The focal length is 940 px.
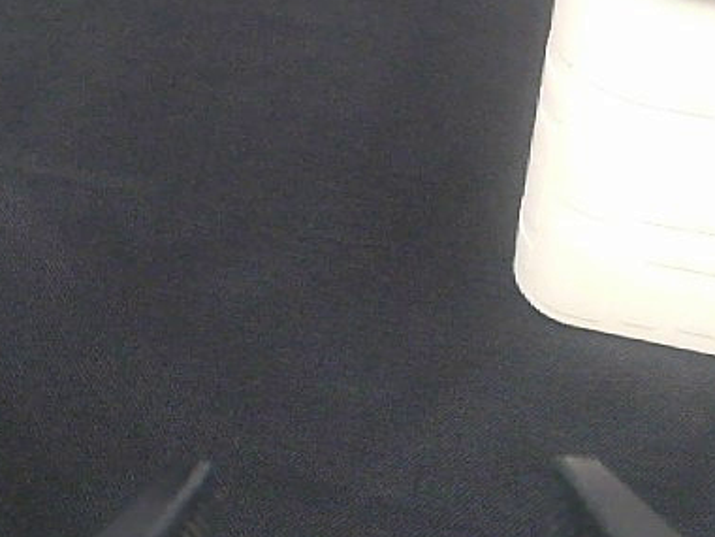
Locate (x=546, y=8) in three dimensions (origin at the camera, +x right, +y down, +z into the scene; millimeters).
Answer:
(117, -161, 585)

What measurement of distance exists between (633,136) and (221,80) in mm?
265

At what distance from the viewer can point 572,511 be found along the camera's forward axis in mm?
108

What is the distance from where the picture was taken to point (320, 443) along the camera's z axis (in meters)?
0.385

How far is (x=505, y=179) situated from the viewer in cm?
48.7

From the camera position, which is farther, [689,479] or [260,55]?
[260,55]

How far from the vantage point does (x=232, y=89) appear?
20.48 inches

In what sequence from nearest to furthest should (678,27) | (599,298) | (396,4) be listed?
(678,27) < (599,298) < (396,4)

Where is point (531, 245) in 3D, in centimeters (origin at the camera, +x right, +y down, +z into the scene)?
(7.6, -1.0, 40.8)

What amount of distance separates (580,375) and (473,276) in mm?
70

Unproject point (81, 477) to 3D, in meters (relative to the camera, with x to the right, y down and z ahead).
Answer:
(-0.107, 0.081, 0.369)

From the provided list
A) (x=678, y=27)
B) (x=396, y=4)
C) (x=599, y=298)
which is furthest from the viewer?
(x=396, y=4)

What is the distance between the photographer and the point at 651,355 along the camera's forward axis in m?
0.421

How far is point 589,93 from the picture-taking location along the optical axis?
32.6 cm

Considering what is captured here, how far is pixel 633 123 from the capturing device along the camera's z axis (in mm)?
327

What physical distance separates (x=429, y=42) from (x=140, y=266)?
0.228 metres

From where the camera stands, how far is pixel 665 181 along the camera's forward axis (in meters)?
0.345

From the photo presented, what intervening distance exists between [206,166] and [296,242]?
0.068 m

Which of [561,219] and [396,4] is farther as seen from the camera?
[396,4]

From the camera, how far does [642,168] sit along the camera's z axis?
13.46 inches

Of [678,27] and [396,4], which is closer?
[678,27]

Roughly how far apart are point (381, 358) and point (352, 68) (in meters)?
0.198

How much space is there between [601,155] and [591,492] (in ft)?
0.831
